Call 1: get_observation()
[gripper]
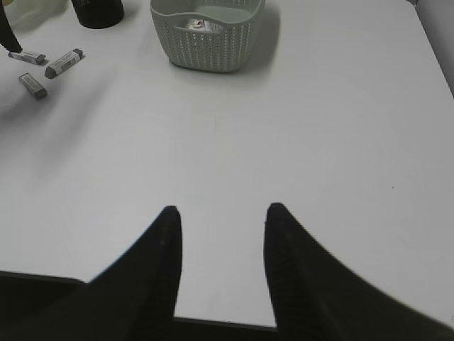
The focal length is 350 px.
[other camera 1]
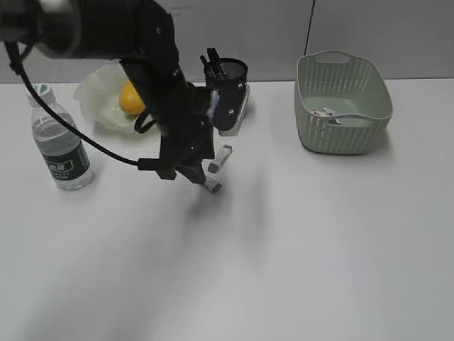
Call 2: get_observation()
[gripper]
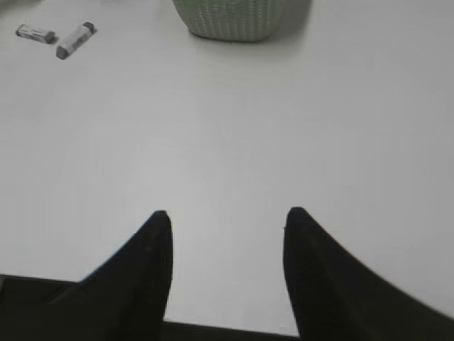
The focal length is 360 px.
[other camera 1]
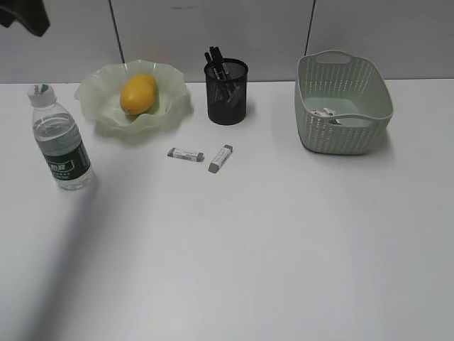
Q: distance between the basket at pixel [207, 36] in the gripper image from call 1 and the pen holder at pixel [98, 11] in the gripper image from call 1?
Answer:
~0.222 m.
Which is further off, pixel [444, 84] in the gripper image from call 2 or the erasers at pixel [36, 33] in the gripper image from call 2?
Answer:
The erasers at pixel [36, 33] in the gripper image from call 2.
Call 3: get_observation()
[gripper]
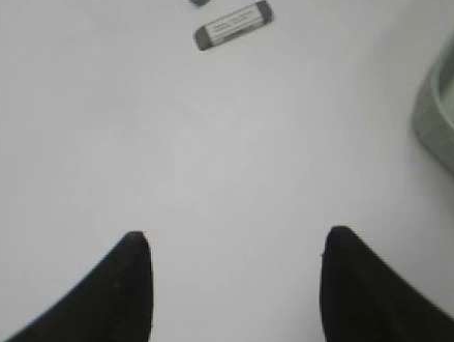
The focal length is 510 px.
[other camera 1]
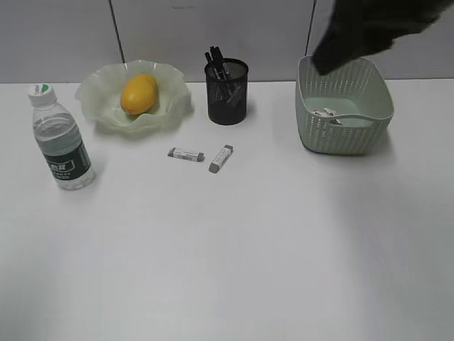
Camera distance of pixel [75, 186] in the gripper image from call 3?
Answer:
~0.390 m.
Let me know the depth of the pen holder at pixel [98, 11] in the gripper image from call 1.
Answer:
~0.561 m.
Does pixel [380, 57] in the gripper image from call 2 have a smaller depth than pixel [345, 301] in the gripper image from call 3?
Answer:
No.
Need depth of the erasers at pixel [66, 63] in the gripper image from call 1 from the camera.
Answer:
~0.512 m.
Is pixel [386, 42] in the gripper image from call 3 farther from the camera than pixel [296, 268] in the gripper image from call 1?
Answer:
Yes.
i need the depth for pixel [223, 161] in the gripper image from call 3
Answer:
~0.384 m.
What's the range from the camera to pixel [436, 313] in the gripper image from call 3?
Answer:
~0.083 m.
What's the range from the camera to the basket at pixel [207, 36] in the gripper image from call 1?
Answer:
~0.455 m.
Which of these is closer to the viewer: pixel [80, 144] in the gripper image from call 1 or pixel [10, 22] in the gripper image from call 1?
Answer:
Pixel [80, 144] in the gripper image from call 1.
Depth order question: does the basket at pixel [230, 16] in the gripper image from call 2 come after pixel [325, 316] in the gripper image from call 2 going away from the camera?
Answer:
Yes.
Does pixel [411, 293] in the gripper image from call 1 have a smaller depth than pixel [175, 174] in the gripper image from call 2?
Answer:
Yes.
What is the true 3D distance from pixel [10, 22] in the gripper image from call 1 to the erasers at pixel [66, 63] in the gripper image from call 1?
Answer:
~0.154 m.
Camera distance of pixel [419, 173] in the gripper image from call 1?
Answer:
~0.404 m.
